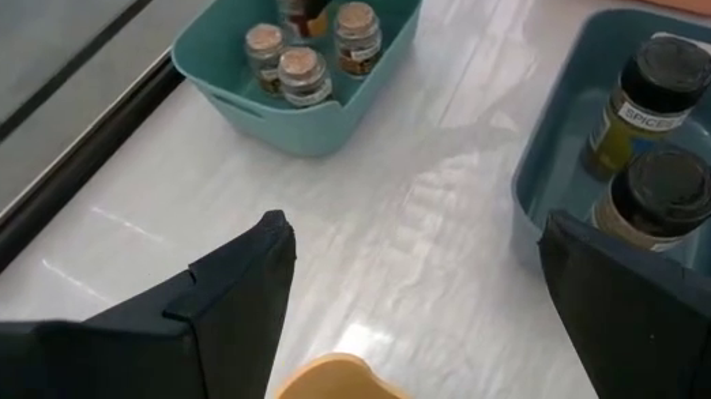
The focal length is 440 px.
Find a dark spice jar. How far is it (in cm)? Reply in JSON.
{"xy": [661, 199], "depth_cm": 20.9}
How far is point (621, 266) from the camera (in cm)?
7.5
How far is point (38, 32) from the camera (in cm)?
174.7
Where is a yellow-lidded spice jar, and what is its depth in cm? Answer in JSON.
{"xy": [358, 29], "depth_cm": 35.6}
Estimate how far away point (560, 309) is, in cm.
9.6
